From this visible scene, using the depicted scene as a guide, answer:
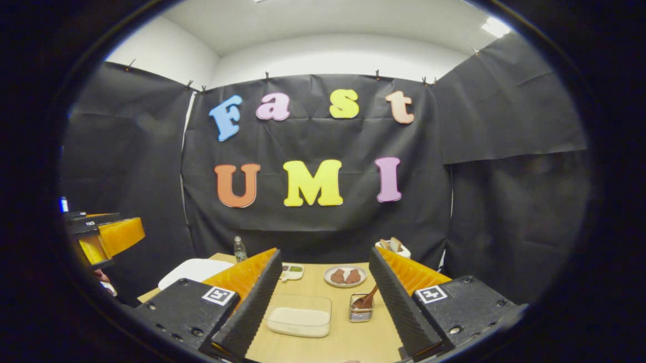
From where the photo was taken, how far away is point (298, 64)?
46.39 inches

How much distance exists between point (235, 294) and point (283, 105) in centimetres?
121.1

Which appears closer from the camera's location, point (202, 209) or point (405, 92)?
point (202, 209)

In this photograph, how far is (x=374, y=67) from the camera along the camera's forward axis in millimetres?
1169

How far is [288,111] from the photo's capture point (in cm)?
107.1

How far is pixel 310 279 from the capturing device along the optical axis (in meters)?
0.735

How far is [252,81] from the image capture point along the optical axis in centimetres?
105.6

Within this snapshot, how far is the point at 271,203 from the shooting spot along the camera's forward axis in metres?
1.057

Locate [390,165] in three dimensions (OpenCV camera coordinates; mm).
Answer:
(424, -110, 1052)

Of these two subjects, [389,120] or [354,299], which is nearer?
[354,299]

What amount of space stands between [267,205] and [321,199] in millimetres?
336

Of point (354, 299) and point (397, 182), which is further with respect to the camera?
point (397, 182)

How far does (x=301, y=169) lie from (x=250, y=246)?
25.88 inches

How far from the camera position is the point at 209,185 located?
97.5cm

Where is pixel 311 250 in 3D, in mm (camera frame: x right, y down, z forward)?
(-74, 483, 1029)

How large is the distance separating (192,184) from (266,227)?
58.4 cm

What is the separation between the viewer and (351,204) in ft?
3.447
